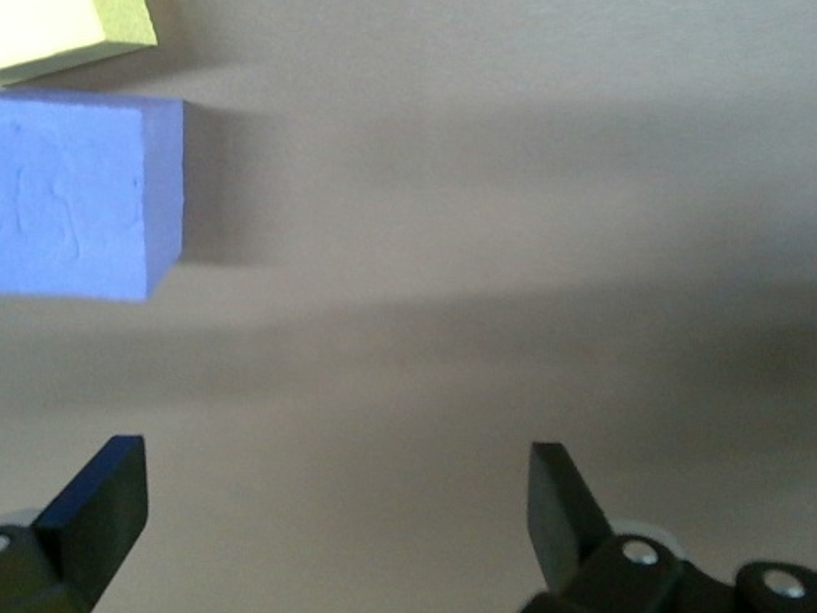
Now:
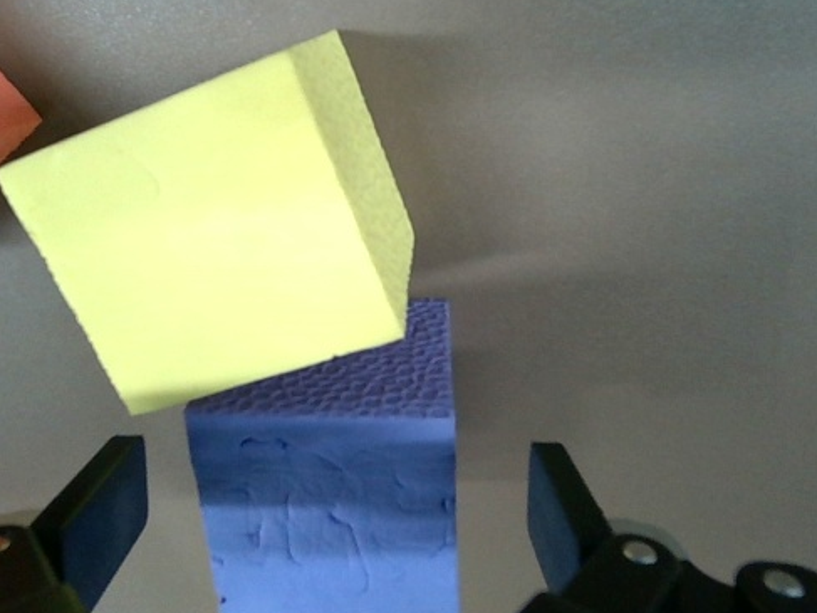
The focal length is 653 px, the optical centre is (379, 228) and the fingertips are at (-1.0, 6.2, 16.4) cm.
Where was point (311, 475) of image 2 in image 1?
[38, 154]
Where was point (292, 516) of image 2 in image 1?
[22, 190]
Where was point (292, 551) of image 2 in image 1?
[21, 222]
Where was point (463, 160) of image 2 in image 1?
out of view
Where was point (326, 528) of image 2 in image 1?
[47, 201]
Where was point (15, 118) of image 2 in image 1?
out of view
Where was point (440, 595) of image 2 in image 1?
[132, 264]
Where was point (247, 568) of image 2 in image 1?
out of view
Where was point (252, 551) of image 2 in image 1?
out of view
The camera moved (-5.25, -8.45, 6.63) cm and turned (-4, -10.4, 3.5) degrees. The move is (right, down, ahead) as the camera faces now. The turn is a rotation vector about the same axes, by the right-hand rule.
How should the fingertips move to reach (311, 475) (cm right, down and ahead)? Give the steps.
Match in image 1: (38, 154)
Lens distortion: small
Corrected for the turn = (38, 154) rotated by (4, 10.4, -3.5) degrees = (170, 131)
Parallax in y = 131 - 475 = -344 px
Pixels from centre = 131 - 228 = -97 px
Depth = (focal length · move down - pixels from centre · move ahead) / parallax = (653 · (-8.45) - (-97) · 6.63) / (-344) = (-5517.85 - (-643.11)) / (-344) = -4874.74 / (-344) = 14.2 cm
Right of the camera = (x - centre x) · depth / focal length = (311 - 379) · 14.2 / 653 = -1.5 cm
Down from the camera = (y - centre y) · depth / focal length = (475 - 228) · 14.2 / 653 = 5.4 cm
Offset = (right, down, depth) - fingertips = (-1.5, 5.4, 14.2) - (-1.0, 6.2, 16.4) = (-0.5, -0.8, -2.2) cm
Between the fingers? maybe
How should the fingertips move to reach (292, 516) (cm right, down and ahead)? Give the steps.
Match in image 1: (22, 190)
Lens distortion: small
Corrected for the turn = (22, 190) rotated by (4, 10.4, -3.5) degrees = (159, 166)
Parallax in y = 166 - 516 = -350 px
Pixels from centre = 166 - 228 = -62 px
Depth = (focal length · move down - pixels from centre · move ahead) / parallax = (653 · (-8.45) - (-62) · 6.63) / (-350) = (-5517.85 - (-411.06)) / (-350) = -5106.79 / (-350) = 14.6 cm
Right of the camera = (x - centre x) · depth / focal length = (292 - 379) · 14.6 / 653 = -1.9 cm
Down from the camera = (y - centre y) · depth / focal length = (516 - 228) · 14.6 / 653 = 6.4 cm
Offset = (right, down, depth) - fingertips = (-1.9, 6.4, 14.6) - (-1.0, 6.2, 16.4) = (-0.9, 0.2, -1.8) cm
Between the fingers? yes
